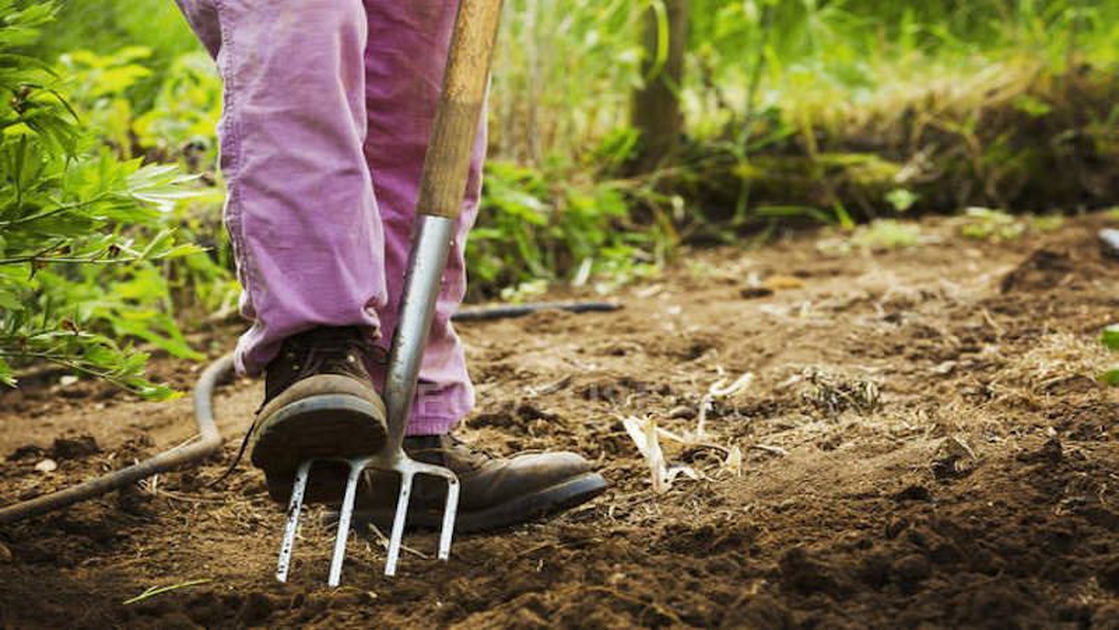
camera-to-boot sole @ 490,514 distance: 5.3 ft
the brown leather boot @ 480,486 / the spot at pixel 753,193 distance: 6.6 ft
straight-line distance the green plant @ 991,224 to the boot sole @ 490,514: 6.3 ft
viewer distance to the fork tine @ 344,525: 4.8 ft
closest to lens, the brown leather boot @ 480,486 or the green plant @ 991,224: the brown leather boot
depth at the spot at pixel 729,185: 11.5 ft
depth to the spot at pixel 553,167: 10.1 ft
camera range to the spot at pixel 753,193: 11.5 ft
